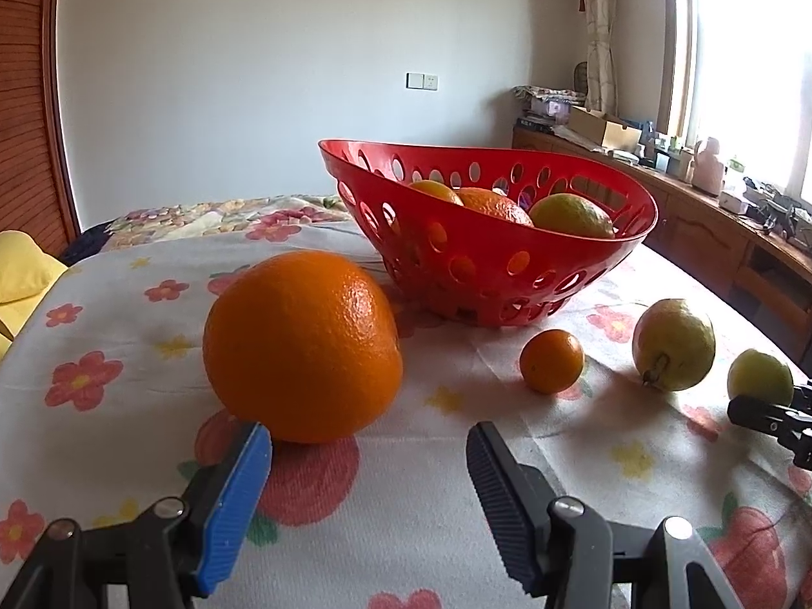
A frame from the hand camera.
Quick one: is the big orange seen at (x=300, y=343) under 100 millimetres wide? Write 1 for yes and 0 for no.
1
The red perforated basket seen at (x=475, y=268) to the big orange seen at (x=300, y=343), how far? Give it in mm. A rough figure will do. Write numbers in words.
one hundred five millimetres
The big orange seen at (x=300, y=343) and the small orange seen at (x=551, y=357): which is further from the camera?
the small orange
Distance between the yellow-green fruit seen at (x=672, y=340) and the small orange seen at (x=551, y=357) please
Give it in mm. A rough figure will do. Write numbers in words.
seventy-nine millimetres
